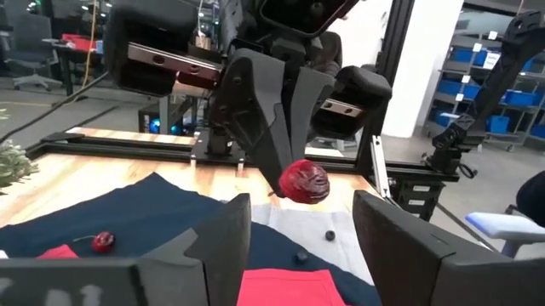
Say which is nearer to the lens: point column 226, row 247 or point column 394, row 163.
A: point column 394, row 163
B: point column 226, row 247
B

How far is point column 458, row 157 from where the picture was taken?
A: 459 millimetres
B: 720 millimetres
B

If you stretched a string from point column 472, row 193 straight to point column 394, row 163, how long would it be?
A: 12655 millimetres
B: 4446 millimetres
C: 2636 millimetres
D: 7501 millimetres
C

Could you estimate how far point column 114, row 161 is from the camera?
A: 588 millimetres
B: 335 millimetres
A

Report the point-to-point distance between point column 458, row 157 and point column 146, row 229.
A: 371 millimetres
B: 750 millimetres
B

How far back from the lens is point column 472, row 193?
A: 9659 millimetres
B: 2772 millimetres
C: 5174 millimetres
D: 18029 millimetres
B

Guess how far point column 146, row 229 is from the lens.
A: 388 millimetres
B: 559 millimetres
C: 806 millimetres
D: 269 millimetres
A

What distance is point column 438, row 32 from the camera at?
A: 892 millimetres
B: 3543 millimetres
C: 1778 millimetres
B

